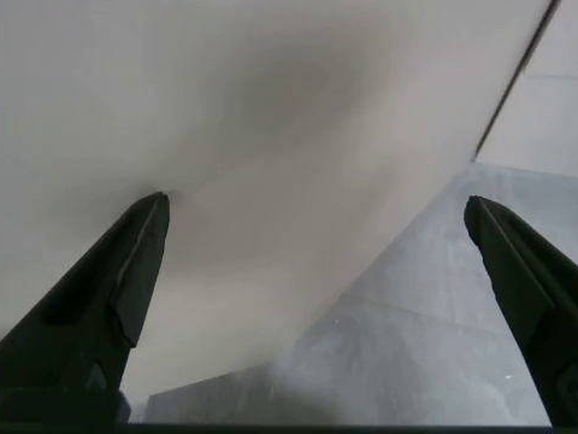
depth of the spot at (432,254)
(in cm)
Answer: 63.9
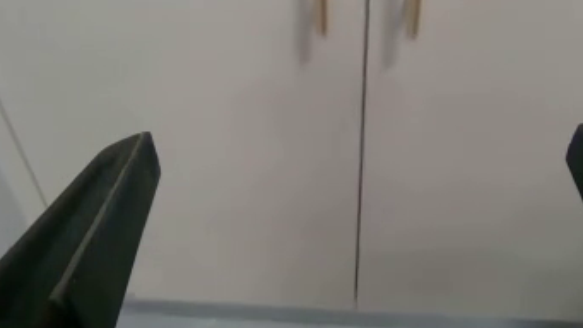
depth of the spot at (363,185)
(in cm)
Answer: 64.0
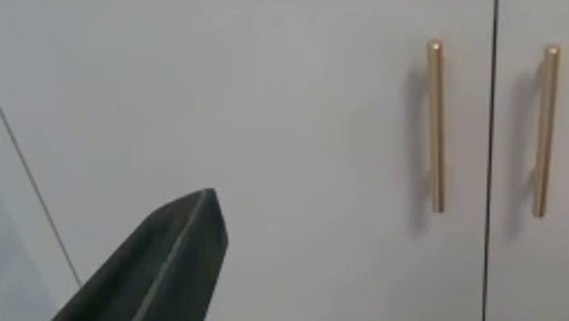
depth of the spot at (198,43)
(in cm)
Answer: 56.4
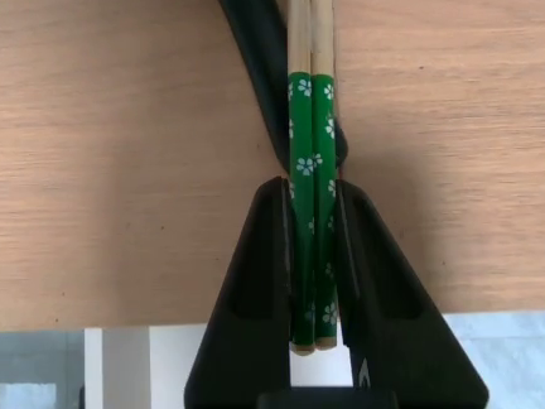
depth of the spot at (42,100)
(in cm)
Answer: 15.1
